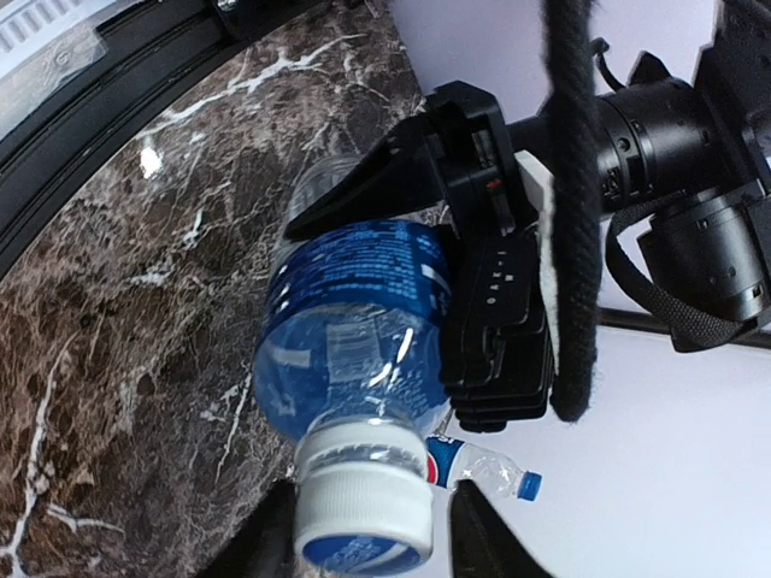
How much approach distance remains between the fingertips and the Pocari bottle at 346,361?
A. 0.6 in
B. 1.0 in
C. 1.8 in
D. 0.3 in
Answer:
B
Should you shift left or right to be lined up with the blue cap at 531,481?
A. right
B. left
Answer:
A
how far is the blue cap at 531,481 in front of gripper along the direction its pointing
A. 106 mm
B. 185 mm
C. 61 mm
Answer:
B
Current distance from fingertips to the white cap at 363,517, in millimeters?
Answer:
26 mm
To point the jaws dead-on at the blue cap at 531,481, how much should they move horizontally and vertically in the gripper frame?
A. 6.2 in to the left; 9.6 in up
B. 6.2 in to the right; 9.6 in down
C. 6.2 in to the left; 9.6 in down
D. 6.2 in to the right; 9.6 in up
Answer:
B
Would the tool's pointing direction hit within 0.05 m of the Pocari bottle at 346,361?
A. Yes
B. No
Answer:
A
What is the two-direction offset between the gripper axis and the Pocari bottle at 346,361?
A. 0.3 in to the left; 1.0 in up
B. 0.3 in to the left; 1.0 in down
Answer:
A
